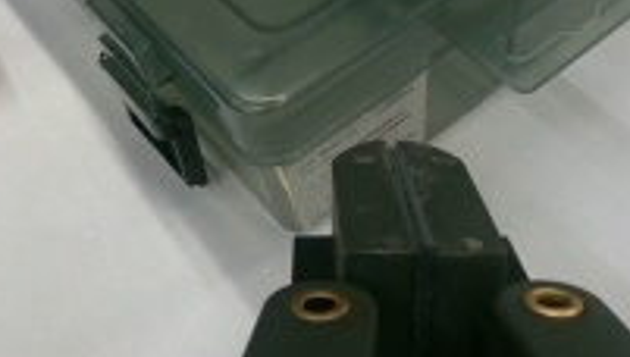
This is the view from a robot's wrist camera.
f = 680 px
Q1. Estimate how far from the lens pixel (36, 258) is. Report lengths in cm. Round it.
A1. 15 cm.

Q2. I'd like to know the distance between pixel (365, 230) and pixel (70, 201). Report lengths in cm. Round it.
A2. 10 cm.

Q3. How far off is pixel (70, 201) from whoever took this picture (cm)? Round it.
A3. 16 cm.

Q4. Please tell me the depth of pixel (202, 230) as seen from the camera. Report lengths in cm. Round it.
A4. 15 cm.

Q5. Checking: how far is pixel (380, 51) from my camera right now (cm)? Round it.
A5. 12 cm.

